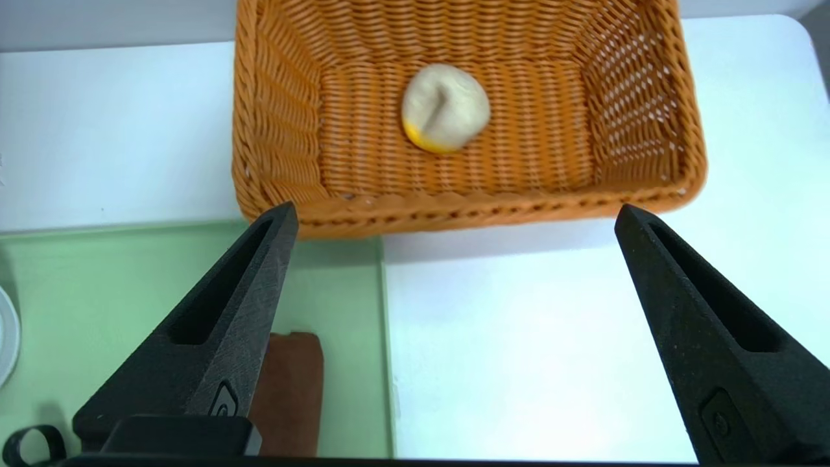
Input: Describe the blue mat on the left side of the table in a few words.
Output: The mat is light green, not blue
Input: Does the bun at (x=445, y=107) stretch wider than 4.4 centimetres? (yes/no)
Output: Yes.
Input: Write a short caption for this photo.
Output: Gripper above a table with a basket
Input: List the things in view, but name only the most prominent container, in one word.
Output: Basket
